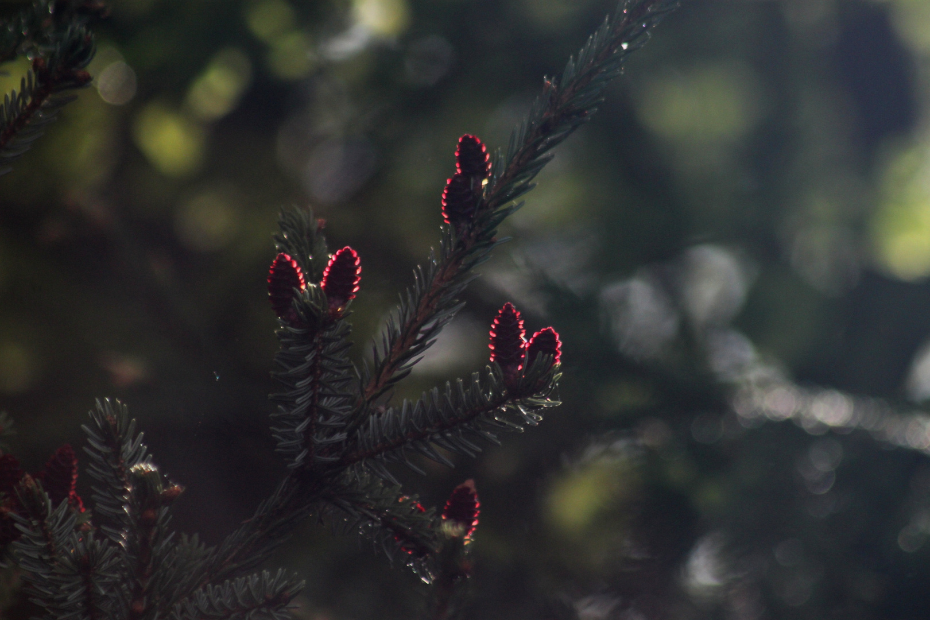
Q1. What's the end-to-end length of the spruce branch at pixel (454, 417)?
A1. 65 millimeters

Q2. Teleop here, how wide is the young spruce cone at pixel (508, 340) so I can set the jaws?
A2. 10 millimeters

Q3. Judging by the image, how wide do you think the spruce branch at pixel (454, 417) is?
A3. 21 millimeters

